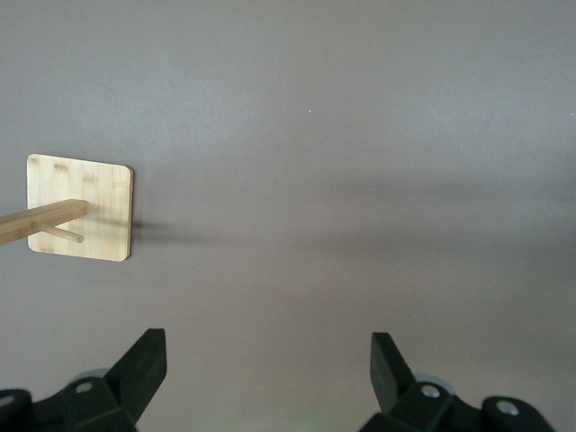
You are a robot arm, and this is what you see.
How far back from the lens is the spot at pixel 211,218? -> Seen from the camera, the spot at pixel 211,218 lies at a depth of 58.0 centimeters.
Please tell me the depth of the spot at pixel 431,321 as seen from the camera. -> The distance between the lens and the spot at pixel 431,321 is 63.0 centimeters.
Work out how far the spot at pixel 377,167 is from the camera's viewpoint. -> The spot at pixel 377,167 sits 57.2 centimeters from the camera.
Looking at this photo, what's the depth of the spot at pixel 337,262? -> In camera coordinates, the spot at pixel 337,262 has a depth of 60.2 centimeters.
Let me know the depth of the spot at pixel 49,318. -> The camera's distance to the spot at pixel 49,318 comes out to 60.6 centimeters.
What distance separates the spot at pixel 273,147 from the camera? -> Measured from the camera, the spot at pixel 273,147 is 56.1 centimeters away.
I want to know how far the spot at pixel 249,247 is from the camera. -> From the lens, the spot at pixel 249,247 is about 59.2 centimeters away.
